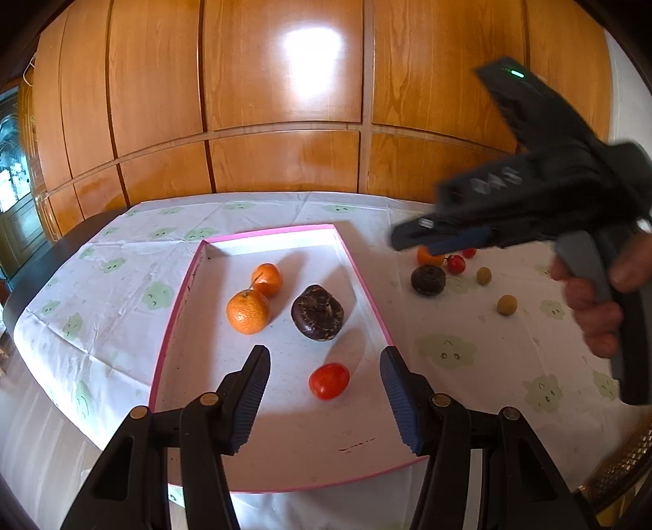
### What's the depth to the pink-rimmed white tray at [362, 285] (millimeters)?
239

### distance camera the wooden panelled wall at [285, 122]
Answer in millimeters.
461

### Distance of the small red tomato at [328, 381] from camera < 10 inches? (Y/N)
Y

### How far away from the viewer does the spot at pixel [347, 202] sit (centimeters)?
48.4

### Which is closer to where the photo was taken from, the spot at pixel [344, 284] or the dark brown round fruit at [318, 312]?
dark brown round fruit at [318, 312]

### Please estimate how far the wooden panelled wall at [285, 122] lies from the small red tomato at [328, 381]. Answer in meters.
0.523

